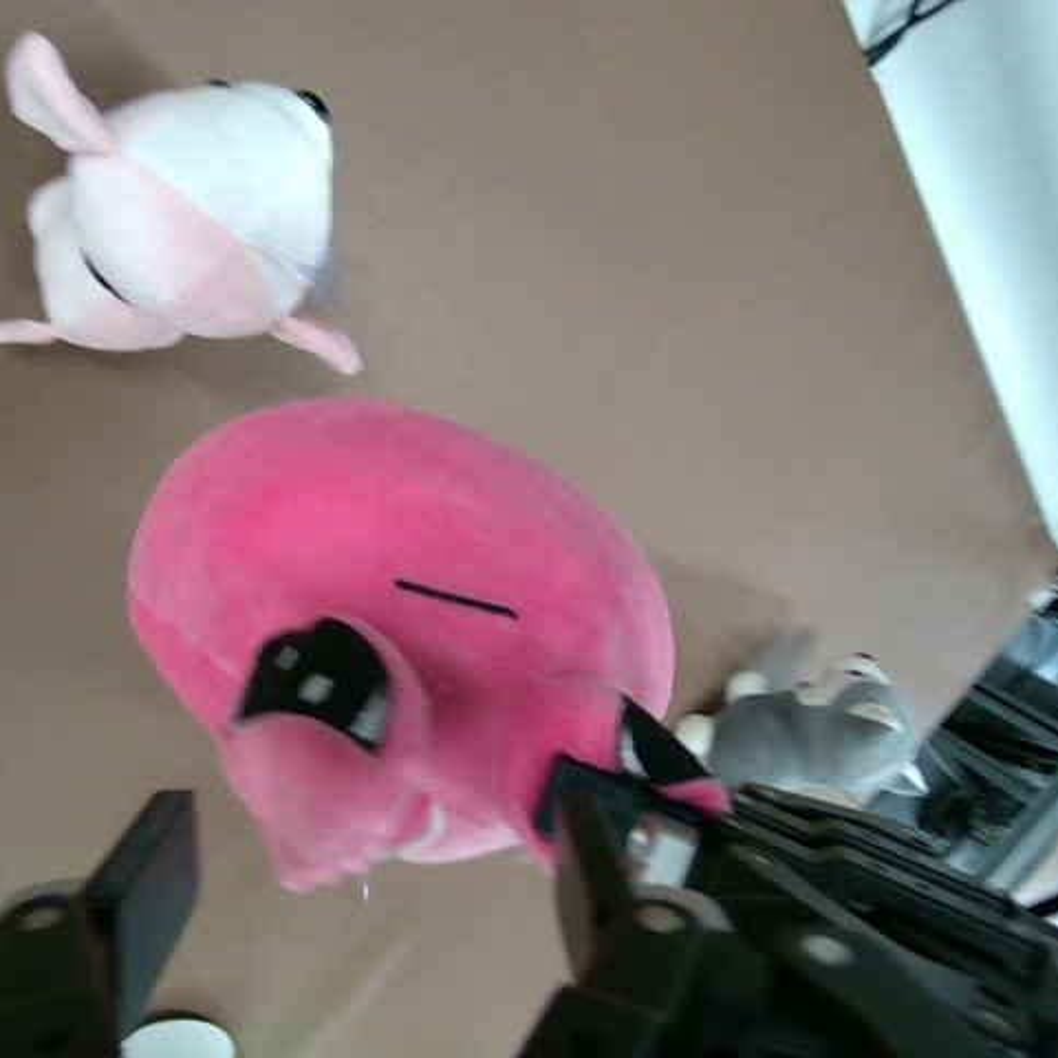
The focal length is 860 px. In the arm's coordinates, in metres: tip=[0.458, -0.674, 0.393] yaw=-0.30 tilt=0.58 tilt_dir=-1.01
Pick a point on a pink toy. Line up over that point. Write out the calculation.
Pink toy: pixel (400, 618)
Going straight down, the gripper lands at: (280, 700)
Offset right in the image ≈ 0.042 m
Offset up in the image ≈ 0.000 m
Image right, in the arm's axes = (cos(yaw), sin(yaw)) = (cos(-0.30), sin(-0.30)) = (0.955, -0.296)
Image up, in the arm's axes = (-sin(yaw), cos(yaw)) = (0.296, 0.955)
Move = offset right · image right + offset up · image up = 0.042 · (0.955, -0.296) + 0.000 · (0.296, 0.955) = (0.040, -0.012) m
Target = tip + move = (0.458, -0.674) + (0.040, -0.012) = (0.498, -0.686) m
Length of the move = √(0.040² + (-0.012)²) = 0.042 m
Lined up before the move (within 0.02 m)? 0.042 ≥ 0.02, so no
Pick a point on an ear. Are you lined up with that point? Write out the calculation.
Ear: pixel (47, 100)
Going straight down, the gripper lands at: (280, 700)
Offset right in the image ≈ -0.012 m
Offset up in the image ≈ 0.139 m
Image right, in the arm's axes = (cos(yaw), sin(yaw)) = (cos(-0.30), sin(-0.30)) = (0.955, -0.296)
Image up, in the arm's axes = (-sin(yaw), cos(yaw)) = (0.296, 0.955)
Move = offset right · image right + offset up · image up = -0.012 · (0.955, -0.296) + 0.139 · (0.296, 0.955) = (0.030, 0.136) m
Target = tip + move = (0.458, -0.674) + (0.030, 0.136) = (0.488, -0.538) m
Length of the move = √(0.030² + 0.136²) = 0.139 m
Lined up (within 0.02 m)? 0.139 ≥ 0.02, so no
